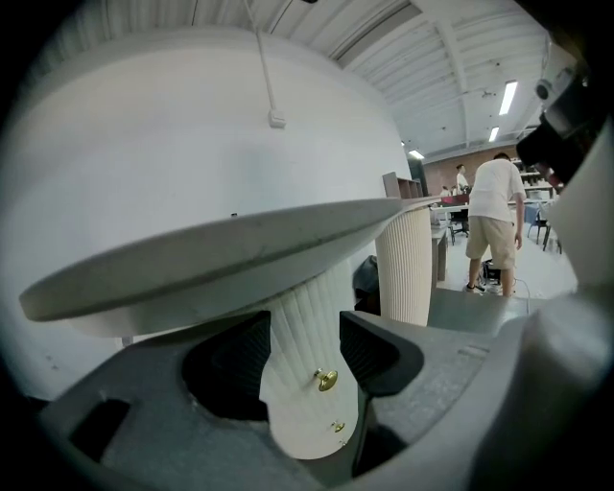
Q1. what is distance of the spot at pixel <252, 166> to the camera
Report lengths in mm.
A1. Estimated at 591 millimeters.

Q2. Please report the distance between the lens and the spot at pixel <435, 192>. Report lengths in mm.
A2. I'd say 4593 millimeters.

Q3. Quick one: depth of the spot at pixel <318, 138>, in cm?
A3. About 79.8 centimeters.

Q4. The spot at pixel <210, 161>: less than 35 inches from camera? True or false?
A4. true

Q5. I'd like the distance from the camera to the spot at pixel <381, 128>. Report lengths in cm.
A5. About 131.3 centimeters.

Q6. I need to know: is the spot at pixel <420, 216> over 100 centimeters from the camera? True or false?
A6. false

